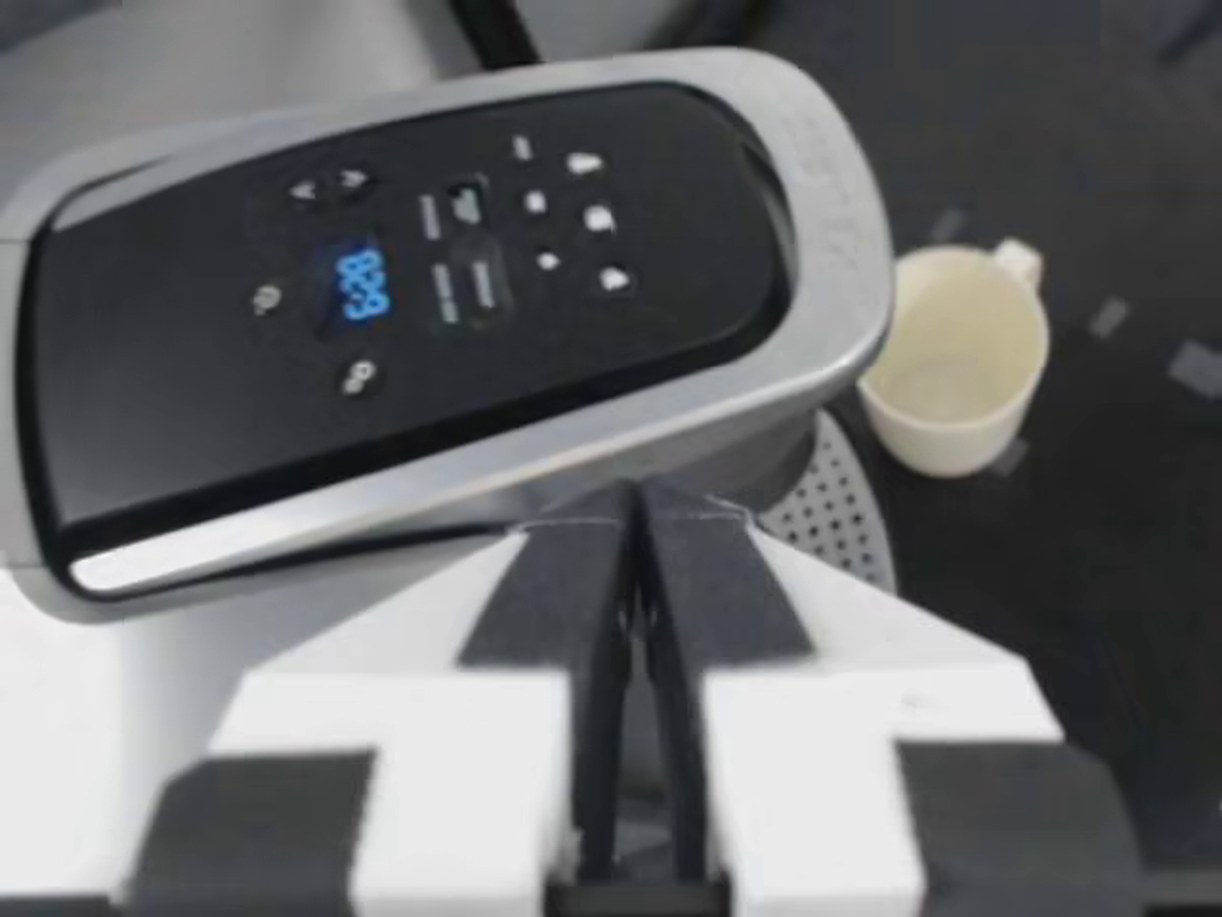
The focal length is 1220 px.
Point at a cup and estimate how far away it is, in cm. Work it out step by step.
Location: (951, 383)
Endpoints: (919, 473), (992, 253)
Size in the image = √((992 − 919)² + (473 − 253)²) = 232 px
Physical size ≈ 10.1 cm
Distance = focal length × physical size ÷ size in the image = 1220 × 10.1 ÷ 232 = 53.1 cm
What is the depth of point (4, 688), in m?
0.262
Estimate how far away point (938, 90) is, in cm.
60.2
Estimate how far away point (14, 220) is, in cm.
30.2
